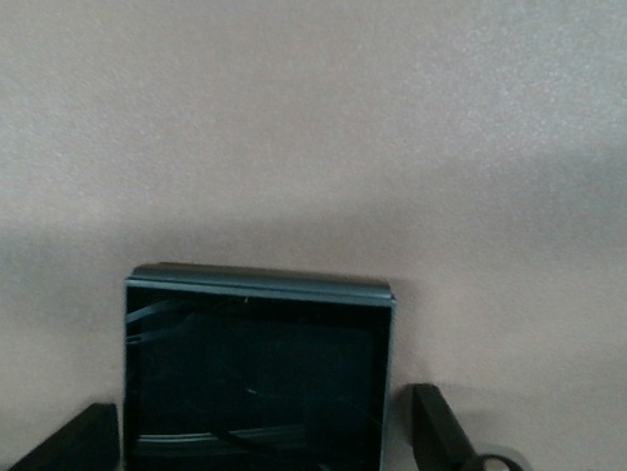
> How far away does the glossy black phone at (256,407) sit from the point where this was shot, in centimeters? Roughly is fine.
It's about 13 centimeters away.
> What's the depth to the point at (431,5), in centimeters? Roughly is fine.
It's about 13 centimeters away.
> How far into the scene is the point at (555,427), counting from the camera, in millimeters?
145 millimeters, roughly.
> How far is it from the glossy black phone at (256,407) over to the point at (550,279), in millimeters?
The distance is about 88 millimeters.
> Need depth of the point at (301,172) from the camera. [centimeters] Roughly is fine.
Somewhere near 14 centimeters.
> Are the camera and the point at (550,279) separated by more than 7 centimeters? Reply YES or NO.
YES
